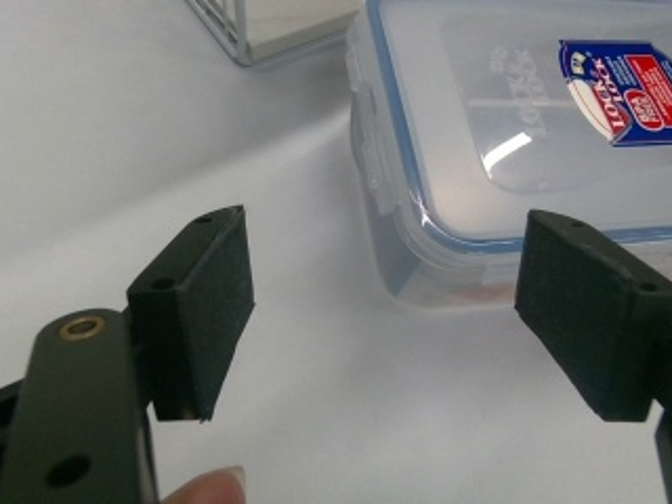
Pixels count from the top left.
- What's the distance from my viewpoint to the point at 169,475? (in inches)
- 6.0 inches
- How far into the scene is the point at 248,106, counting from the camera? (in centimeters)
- 22.6 centimeters
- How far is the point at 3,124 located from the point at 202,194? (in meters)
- 0.093 meters
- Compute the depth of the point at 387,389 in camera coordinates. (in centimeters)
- 17.3 centimeters
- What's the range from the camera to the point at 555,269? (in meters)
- 0.093 meters
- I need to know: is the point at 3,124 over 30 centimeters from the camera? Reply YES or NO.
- NO
